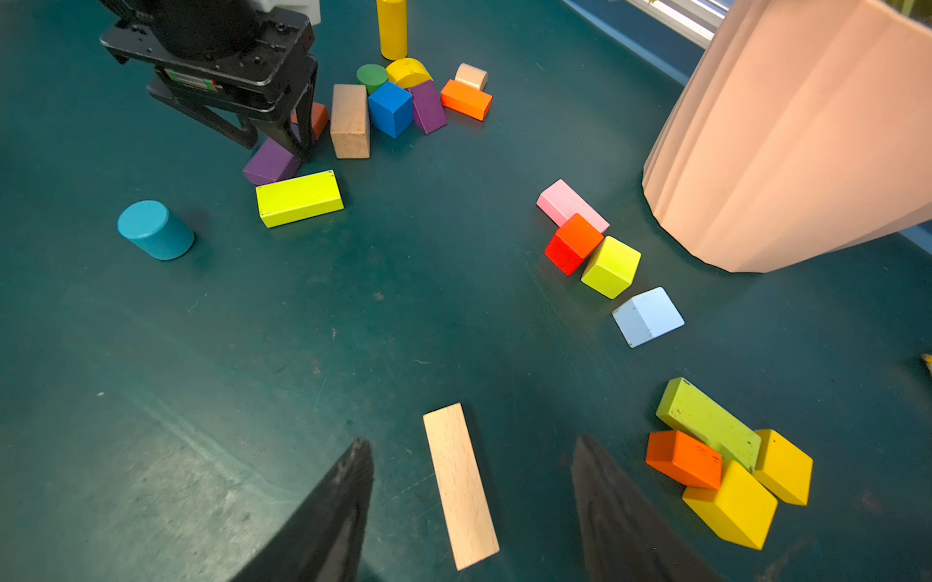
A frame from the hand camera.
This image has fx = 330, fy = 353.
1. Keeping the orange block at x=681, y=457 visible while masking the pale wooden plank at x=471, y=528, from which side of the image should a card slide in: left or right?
Left.
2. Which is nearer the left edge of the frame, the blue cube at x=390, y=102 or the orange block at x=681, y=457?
The blue cube.
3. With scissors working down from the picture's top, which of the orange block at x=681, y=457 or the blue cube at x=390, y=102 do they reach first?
The blue cube.
